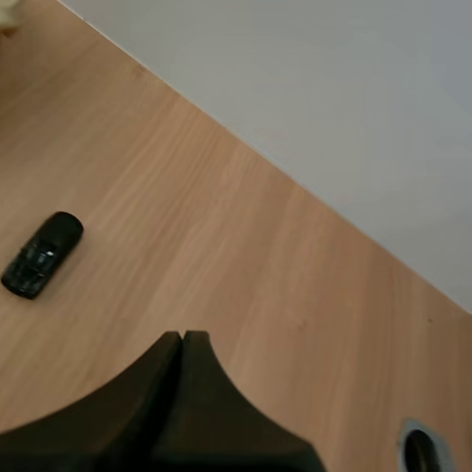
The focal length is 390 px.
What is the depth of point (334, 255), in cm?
44.1
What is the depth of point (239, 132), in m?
0.436
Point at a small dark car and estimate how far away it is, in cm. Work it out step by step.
Position in the image: (33, 267)
Endpoints: (14, 292), (72, 215)
Size in pixels = √((72 − 14)² + (292 − 215)²) = 96 px
True size ≈ 6.7 cm
Distance from the camera = focal length × true size / size in pixels = 390 × 6.7 / 96 = 27.2 cm
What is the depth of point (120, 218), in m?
0.327
